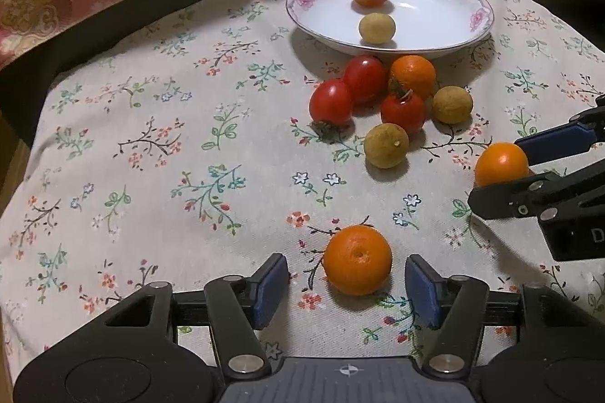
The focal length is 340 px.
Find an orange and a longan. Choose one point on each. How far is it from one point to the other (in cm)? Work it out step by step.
Orange: at (357, 260), depth ≈ 14.0 cm
Longan: at (376, 28), depth ≈ 24.9 cm
Difference in the image plane ≈ 15.5 cm
Depth difference = 24.9 − 14.0 = 10.9 cm
Distance = √(difference in the image plane² + depth difference²) = √(15.5² + 10.9²) = 18.9 cm
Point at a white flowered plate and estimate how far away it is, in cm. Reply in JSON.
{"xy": [458, 12], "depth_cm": 28.6}
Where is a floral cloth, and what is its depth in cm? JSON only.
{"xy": [166, 149], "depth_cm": 21.1}
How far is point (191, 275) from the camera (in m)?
0.16
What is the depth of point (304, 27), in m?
0.23
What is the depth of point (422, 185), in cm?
19.5
